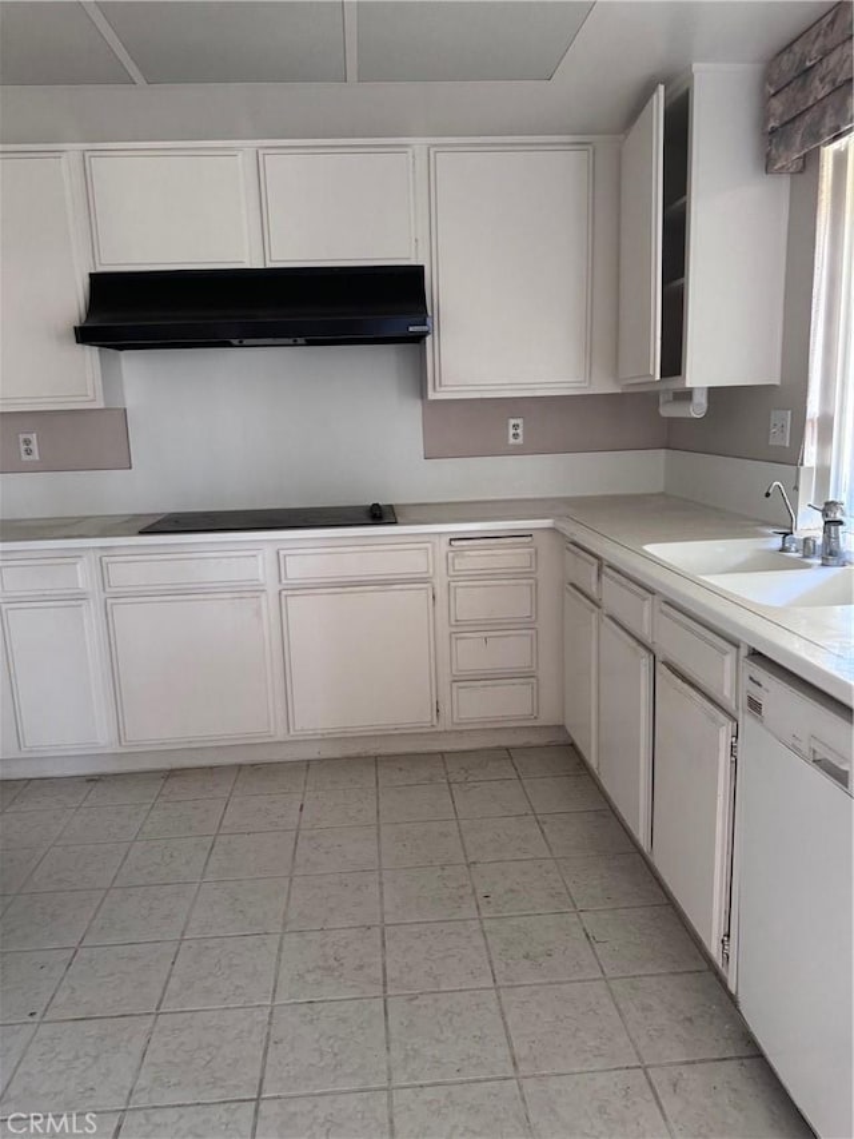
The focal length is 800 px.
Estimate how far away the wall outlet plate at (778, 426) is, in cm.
241.6
